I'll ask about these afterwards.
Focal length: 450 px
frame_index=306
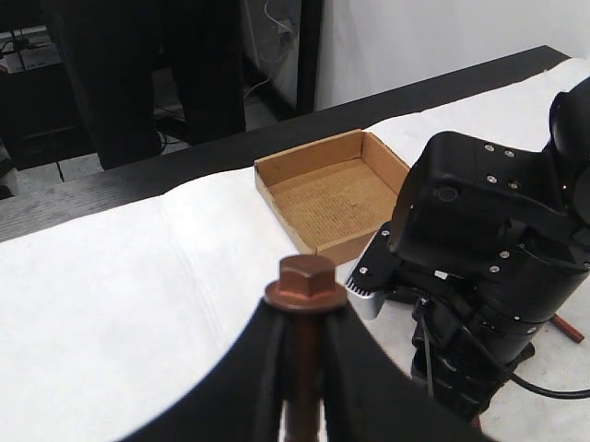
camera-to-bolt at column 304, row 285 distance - 4.1in
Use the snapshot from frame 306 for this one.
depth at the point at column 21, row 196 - 21.2in
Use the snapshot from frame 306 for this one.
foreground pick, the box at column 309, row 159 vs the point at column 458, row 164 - the point at column 458, row 164
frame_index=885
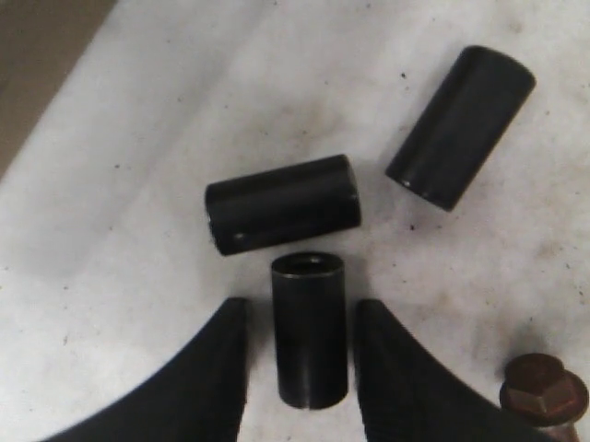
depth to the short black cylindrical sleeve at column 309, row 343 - 4.2in
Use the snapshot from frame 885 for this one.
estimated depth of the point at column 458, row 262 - 4.9in
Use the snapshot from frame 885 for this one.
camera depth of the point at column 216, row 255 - 4.9in
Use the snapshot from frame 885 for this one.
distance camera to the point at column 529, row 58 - 4.5in
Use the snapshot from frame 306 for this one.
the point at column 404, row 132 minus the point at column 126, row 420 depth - 11.5in
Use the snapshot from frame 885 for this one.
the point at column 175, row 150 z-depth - 4.7in
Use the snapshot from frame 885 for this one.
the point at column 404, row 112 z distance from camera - 4.6in
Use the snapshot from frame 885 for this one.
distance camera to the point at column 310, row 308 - 4.1in
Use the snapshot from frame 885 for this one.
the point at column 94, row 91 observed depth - 4.6in
